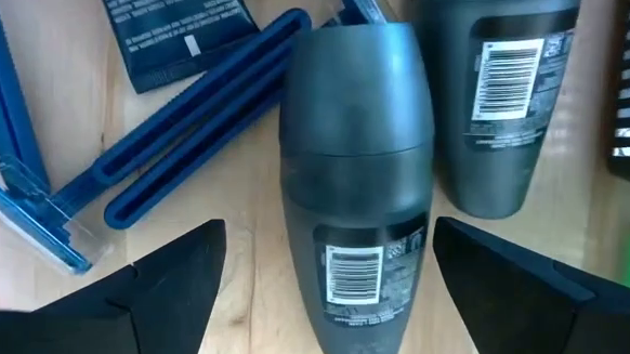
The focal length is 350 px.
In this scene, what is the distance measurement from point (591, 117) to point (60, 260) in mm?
196

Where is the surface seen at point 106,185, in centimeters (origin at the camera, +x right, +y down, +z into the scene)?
(-6.9, 0.3, 11.3)

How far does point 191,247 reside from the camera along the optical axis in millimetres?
82

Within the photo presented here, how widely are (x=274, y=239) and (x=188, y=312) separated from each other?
0.168ft

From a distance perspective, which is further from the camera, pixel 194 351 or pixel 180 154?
pixel 180 154

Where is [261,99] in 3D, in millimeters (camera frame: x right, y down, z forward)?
(-18, -26, 116)

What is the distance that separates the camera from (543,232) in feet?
0.456

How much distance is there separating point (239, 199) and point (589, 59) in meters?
0.139

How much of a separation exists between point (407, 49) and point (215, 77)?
0.062 meters

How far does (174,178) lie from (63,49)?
5.4 cm

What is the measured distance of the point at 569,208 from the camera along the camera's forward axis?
0.139 m

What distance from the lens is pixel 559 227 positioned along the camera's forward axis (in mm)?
140

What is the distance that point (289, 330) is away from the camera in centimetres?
13.1

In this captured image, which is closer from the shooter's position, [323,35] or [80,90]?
[323,35]

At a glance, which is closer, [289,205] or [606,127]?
[289,205]

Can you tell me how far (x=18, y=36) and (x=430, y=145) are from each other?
0.425 feet

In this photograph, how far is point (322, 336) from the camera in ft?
0.354

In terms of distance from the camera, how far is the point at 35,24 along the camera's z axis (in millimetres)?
109

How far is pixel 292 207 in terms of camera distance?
0.093 m

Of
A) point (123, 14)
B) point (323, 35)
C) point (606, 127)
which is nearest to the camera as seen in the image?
point (323, 35)

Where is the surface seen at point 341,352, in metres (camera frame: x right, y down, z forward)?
(0.008, 0.054, 0.107)

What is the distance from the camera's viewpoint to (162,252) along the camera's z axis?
0.259 feet

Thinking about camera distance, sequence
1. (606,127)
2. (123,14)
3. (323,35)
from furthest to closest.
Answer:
(606,127) → (123,14) → (323,35)
